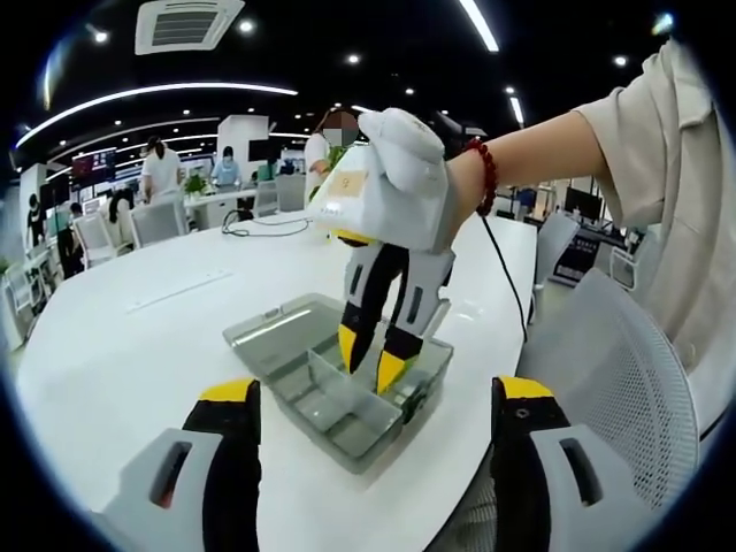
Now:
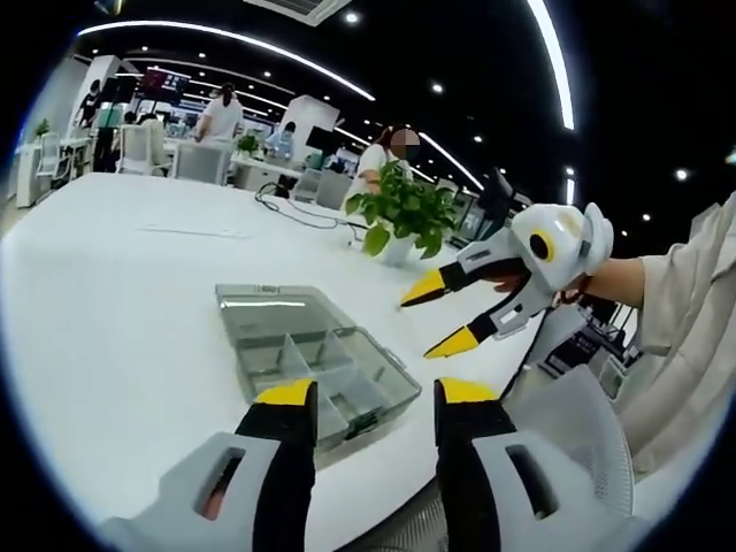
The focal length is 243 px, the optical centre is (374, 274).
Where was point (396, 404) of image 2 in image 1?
[436, 371]
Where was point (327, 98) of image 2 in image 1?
[251, 110]
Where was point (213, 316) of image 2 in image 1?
[232, 363]
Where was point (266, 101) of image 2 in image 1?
[195, 137]
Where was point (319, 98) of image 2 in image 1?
[244, 113]
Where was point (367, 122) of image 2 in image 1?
[298, 116]
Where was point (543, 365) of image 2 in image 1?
[553, 277]
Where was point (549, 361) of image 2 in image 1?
[557, 272]
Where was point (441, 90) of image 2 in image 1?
[357, 60]
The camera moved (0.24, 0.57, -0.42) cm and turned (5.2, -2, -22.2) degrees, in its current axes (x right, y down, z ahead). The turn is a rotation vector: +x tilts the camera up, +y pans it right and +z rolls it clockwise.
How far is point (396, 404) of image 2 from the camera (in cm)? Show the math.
Same point in image 1: (436, 371)
Lens distortion: too large to triangulate
Depth ~ 19.7 cm
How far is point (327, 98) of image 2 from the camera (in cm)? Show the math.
Same point in image 1: (251, 110)
Lens distortion: too large to triangulate
Depth ~ 440.8 cm
